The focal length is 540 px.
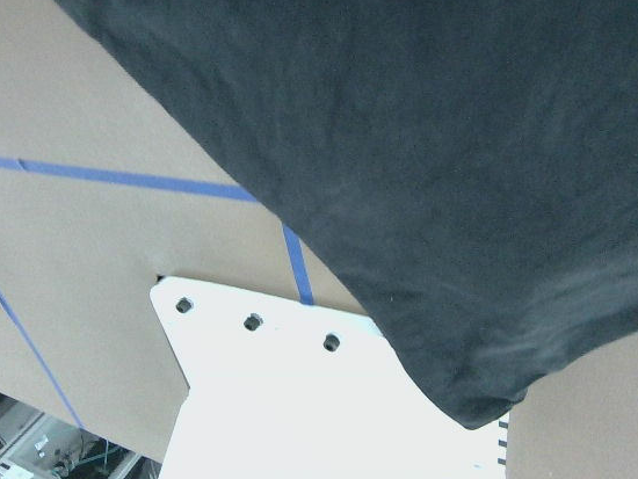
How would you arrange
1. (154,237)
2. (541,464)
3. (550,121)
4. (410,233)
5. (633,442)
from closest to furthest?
(550,121) < (410,233) < (633,442) < (541,464) < (154,237)

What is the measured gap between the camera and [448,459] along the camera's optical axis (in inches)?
13.33

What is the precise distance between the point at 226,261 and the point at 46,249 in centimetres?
19.7

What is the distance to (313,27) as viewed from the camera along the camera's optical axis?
230 mm

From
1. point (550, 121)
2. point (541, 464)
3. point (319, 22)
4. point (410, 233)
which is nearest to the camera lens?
point (550, 121)

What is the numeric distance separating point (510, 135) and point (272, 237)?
162mm

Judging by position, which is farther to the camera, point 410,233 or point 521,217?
point 410,233

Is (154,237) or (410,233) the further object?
(154,237)

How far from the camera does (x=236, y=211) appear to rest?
332mm

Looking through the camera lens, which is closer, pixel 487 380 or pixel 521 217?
pixel 521 217

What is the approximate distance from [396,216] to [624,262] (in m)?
0.103

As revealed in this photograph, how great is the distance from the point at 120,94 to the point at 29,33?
0.067m

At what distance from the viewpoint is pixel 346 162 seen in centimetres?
26.2

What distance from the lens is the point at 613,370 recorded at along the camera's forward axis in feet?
0.898

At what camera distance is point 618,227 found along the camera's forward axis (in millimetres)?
219

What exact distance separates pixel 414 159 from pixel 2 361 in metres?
0.651

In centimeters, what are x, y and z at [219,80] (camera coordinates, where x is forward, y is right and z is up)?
(26.9, -5.0, 8.0)

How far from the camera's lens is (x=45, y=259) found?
0.475 metres

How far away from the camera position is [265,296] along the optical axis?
36.4 cm

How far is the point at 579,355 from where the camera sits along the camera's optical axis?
0.892ft

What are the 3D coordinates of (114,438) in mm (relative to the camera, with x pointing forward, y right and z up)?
(664, -249, -243)

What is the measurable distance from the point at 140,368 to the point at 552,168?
0.428m

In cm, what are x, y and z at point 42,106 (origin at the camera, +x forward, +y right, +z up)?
(35.3, -18.1, 8.7)
